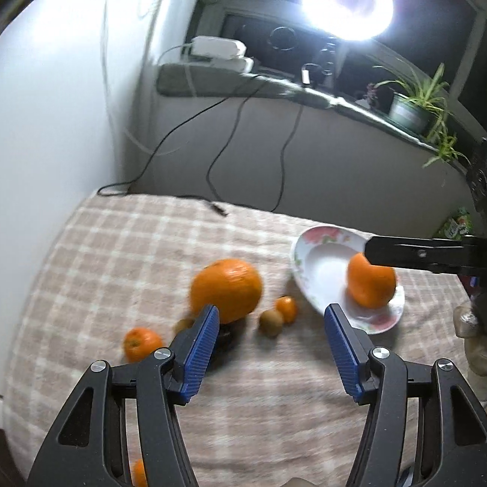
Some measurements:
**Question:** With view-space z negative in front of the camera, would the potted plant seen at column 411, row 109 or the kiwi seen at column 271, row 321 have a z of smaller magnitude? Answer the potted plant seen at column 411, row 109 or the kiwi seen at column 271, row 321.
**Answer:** the kiwi

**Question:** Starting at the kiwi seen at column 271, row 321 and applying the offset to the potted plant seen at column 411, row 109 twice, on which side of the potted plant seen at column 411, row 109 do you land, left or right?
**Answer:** right

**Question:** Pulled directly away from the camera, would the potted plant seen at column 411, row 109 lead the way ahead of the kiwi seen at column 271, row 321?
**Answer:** yes

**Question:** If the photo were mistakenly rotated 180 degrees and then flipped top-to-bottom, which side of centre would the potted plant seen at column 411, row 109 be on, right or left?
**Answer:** left

